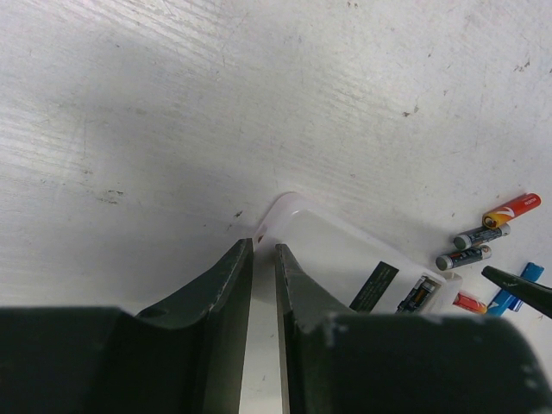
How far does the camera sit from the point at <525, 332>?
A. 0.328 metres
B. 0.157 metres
A
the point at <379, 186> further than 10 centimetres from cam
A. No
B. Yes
B
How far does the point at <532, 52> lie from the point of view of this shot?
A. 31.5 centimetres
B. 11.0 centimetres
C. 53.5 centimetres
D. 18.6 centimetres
D
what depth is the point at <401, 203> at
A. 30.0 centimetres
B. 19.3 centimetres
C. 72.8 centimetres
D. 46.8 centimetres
B
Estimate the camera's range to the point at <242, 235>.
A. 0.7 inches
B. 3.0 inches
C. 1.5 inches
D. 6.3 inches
D
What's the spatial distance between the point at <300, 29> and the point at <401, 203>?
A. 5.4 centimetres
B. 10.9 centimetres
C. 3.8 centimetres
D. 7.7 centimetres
B
